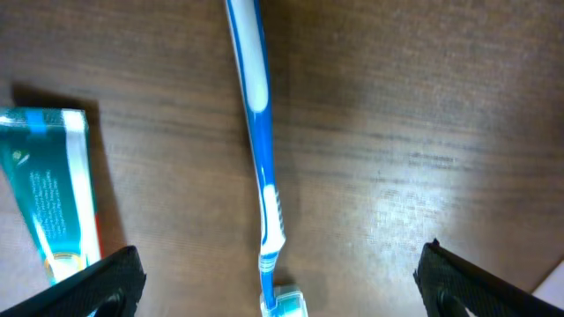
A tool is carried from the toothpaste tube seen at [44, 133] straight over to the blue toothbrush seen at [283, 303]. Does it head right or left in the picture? right
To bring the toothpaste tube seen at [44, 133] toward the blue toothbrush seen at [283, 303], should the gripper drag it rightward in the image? yes
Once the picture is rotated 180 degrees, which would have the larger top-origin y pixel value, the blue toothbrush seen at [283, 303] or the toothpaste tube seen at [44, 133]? the toothpaste tube
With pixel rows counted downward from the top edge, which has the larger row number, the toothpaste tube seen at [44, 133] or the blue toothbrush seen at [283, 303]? the blue toothbrush
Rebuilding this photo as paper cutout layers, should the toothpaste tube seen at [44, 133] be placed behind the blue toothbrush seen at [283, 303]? no
